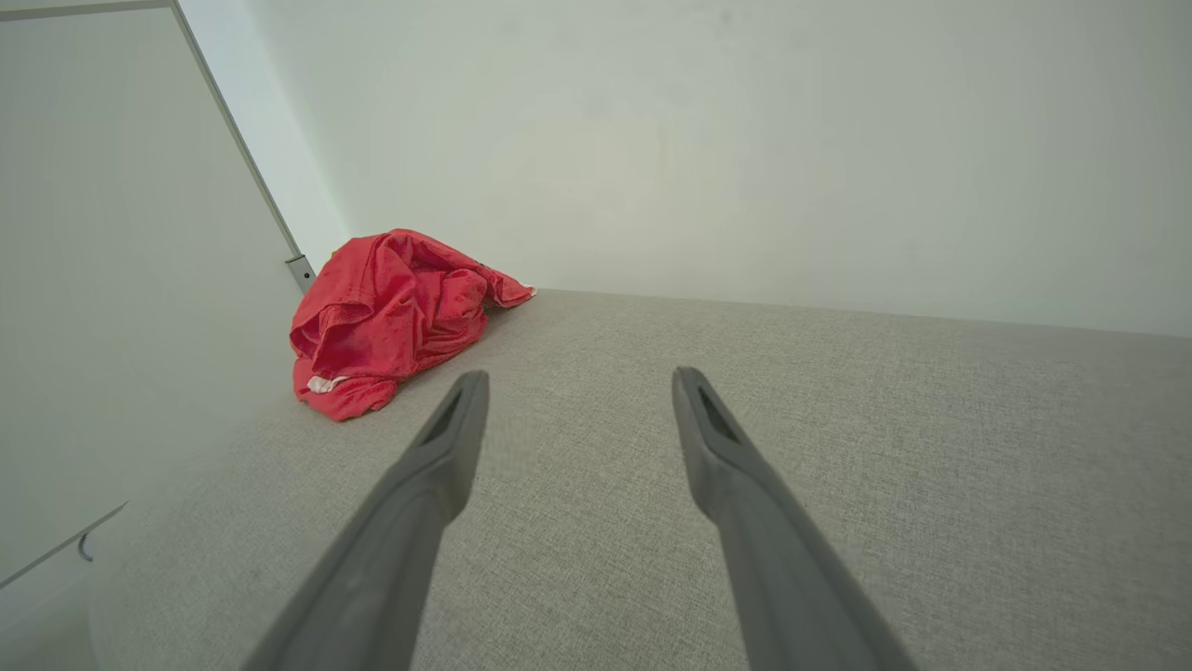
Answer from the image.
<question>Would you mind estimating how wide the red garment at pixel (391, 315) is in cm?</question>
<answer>12.3 cm.</answer>
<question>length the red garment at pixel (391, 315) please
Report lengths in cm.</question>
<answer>20.2 cm.</answer>
